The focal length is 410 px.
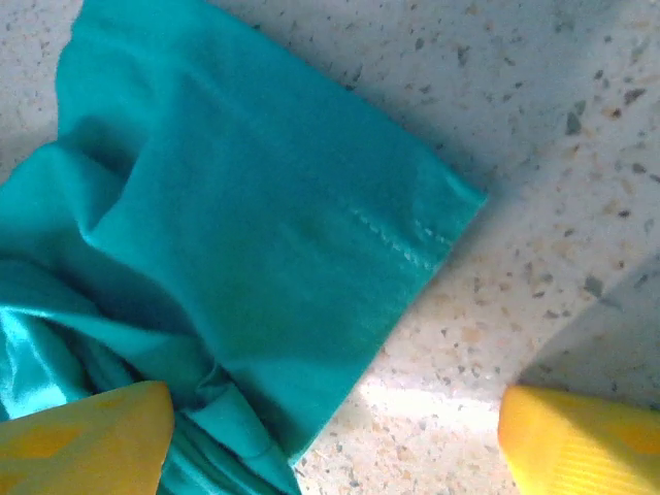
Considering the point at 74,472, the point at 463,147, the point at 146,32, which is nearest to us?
the point at 74,472

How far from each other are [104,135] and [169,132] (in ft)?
0.16

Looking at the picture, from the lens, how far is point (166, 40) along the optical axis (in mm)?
104

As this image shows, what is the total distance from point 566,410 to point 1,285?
14.3 cm

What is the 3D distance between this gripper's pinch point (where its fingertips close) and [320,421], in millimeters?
19

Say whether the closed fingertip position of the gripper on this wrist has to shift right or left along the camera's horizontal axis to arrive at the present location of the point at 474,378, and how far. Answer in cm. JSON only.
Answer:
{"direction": "right", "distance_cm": 3.2}

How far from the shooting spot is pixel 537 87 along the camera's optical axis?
76 mm

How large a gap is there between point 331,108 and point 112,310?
0.299 feet

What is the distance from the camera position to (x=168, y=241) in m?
0.09

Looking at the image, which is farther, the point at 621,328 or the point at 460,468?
the point at 460,468

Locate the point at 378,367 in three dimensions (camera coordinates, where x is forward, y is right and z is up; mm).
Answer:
(107, 13, -31)

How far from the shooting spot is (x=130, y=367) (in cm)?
11.4

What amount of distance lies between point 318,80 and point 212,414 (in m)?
0.09

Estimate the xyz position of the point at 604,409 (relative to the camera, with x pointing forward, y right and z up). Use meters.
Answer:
(0.074, 0.050, -0.029)

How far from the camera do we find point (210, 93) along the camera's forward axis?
94 millimetres

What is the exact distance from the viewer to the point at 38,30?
0.522 ft

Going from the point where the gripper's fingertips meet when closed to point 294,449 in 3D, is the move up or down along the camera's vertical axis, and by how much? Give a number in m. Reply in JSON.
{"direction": "down", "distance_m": 0.022}

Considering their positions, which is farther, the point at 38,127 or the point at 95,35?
the point at 38,127

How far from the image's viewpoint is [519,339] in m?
0.09

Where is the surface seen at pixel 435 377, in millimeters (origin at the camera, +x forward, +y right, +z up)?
(99, 26, -31)

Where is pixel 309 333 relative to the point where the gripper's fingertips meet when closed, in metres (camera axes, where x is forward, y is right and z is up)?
(0.004, -0.007, 0.015)

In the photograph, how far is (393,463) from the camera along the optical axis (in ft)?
0.36

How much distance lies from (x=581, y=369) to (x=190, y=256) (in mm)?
87

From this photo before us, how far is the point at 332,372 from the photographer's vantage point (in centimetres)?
10.1

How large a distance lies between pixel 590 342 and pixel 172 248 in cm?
9.0

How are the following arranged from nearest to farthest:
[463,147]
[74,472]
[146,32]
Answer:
[74,472]
[463,147]
[146,32]

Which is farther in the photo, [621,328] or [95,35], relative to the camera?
[95,35]
